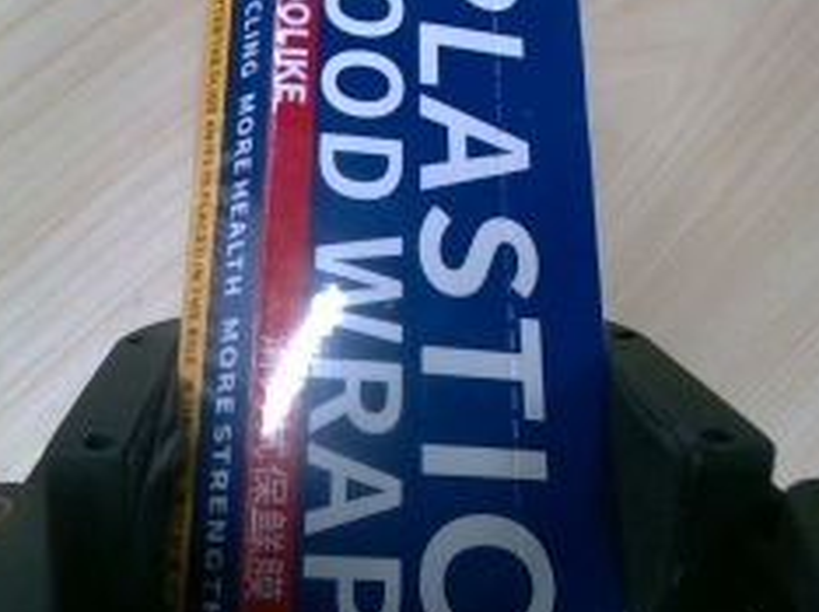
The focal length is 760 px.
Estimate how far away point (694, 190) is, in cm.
21.2
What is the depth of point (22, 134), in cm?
20.5
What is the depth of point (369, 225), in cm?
9.0
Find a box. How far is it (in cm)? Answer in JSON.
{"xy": [397, 592], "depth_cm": 7.7}
